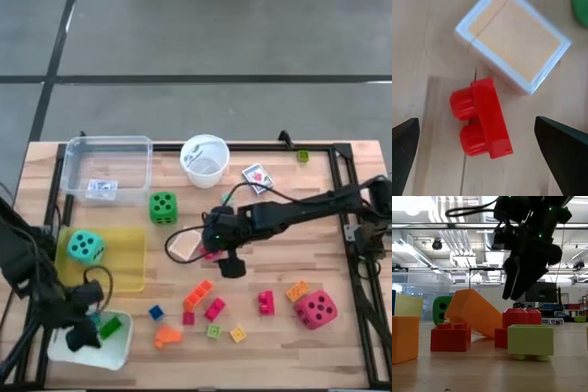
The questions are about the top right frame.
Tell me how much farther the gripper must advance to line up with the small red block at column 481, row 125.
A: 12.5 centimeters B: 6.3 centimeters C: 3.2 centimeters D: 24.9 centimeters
C
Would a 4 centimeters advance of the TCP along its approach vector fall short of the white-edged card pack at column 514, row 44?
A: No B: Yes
B
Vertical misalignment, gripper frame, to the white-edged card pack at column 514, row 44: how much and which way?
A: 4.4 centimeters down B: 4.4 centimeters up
B
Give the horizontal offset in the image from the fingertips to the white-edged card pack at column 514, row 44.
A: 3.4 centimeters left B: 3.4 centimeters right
B
